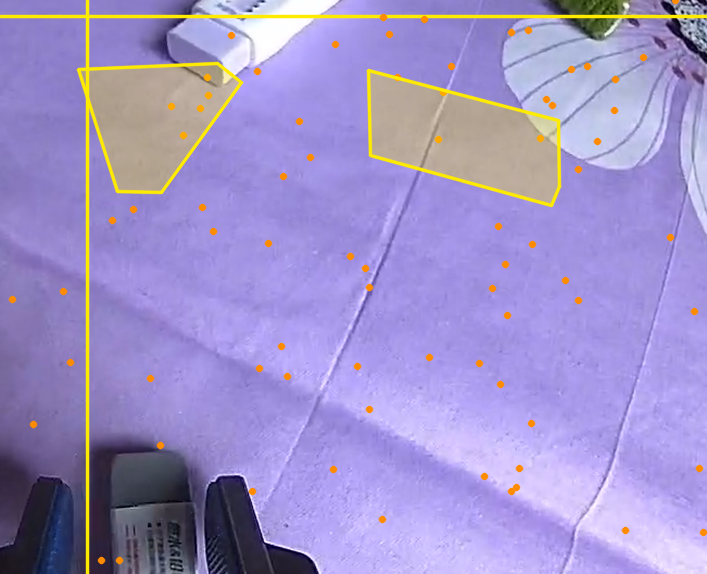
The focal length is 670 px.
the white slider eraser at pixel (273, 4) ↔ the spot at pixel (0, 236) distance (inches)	3.9
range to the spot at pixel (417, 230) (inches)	6.7
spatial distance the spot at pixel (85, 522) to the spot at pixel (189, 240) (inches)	2.7
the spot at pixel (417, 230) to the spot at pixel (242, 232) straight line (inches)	1.7
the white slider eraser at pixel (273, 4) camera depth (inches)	7.1
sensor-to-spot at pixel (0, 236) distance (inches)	5.7
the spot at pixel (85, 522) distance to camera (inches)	4.8
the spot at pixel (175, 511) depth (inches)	4.7
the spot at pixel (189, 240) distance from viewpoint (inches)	6.1
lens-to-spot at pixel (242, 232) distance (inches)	6.3
